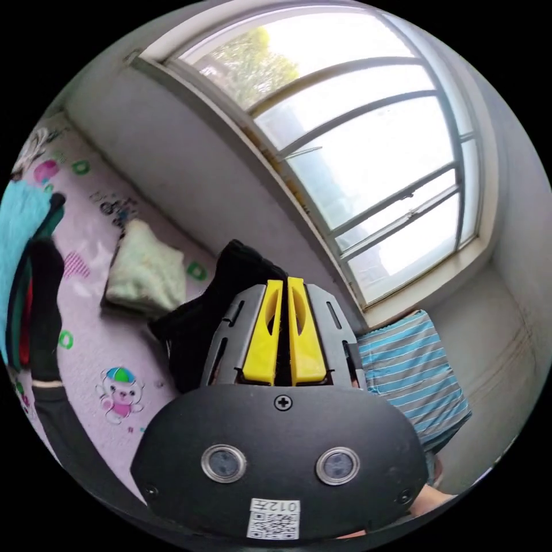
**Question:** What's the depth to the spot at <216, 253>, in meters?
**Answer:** 0.854 m or so.

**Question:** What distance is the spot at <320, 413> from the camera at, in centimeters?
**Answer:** Roughly 4.3 cm from the viewpoint.

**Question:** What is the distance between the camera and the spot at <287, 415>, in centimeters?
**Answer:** 4.3 cm from the camera.

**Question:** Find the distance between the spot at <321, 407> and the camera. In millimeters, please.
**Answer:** That's 45 mm.

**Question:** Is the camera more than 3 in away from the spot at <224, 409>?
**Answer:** no

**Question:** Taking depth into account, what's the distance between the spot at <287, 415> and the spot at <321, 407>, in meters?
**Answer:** Close to 0.012 m.

